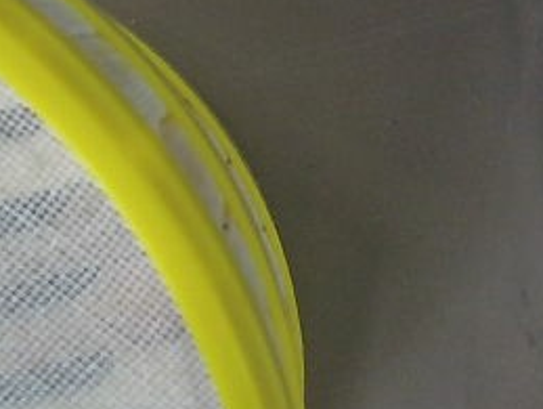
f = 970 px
Operator: I need to know which of the spot at column 26, row 17 and the spot at column 13, row 336 is farther from the camera.
A) the spot at column 26, row 17
B) the spot at column 13, row 336
Robot: B)
Operator: how far away is the spot at column 386, row 168 from the camera in this shot
A) 0.481 m
B) 0.944 m
C) 0.245 m
Robot: C)
Operator: Estimate the distance from the camera to the spot at column 464, row 259.
A) 0.058 m
B) 0.249 m
C) 0.120 m
Robot: B)
Operator: The spot at column 122, row 122 vs the spot at column 87, row 271: is the first one nearer the camera?
A) Yes
B) No
Robot: A)
Operator: Please give distance of the spot at column 464, row 259 from the spot at column 386, row 168.
A) 0.116 m
B) 0.015 m
C) 0.030 m
D) 0.059 m
Robot: C)
Operator: Camera-to-spot at column 388, row 397 range?
A) 0.256 m
B) 0.166 m
C) 0.108 m
Robot: A)
